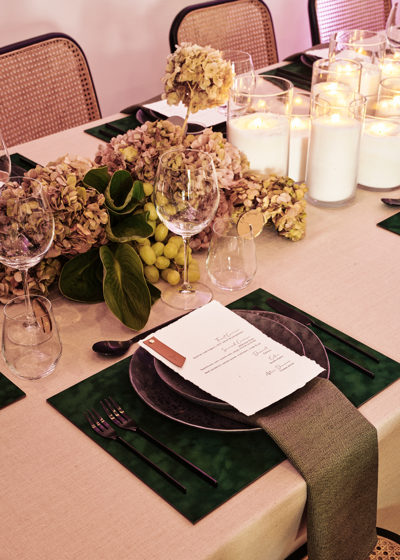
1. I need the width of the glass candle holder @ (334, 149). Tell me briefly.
Maybe 9.0 cm.
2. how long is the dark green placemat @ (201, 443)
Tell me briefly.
It comes to about 38.1 cm.
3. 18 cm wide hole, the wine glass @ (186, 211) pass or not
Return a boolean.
true
